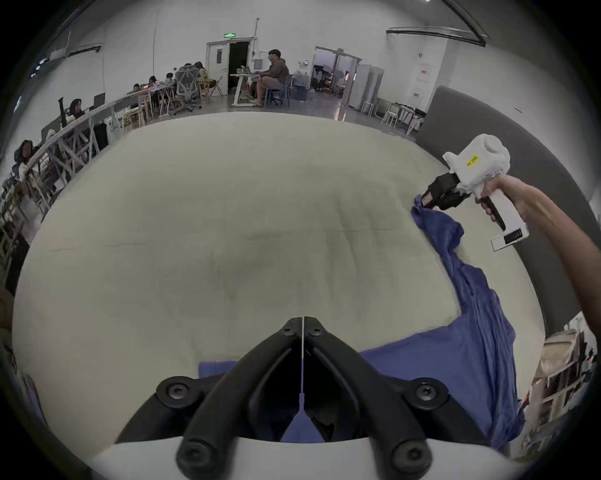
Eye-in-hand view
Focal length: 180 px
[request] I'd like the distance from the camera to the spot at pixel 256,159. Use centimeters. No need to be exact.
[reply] 40 centimeters
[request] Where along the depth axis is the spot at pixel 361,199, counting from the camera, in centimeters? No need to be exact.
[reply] 35 centimeters
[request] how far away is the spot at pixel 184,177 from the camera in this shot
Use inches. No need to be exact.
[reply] 13 inches
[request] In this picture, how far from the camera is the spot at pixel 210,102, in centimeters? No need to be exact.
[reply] 338 centimeters
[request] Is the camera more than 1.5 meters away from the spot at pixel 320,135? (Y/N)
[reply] N
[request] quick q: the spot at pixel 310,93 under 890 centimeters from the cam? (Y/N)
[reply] Y
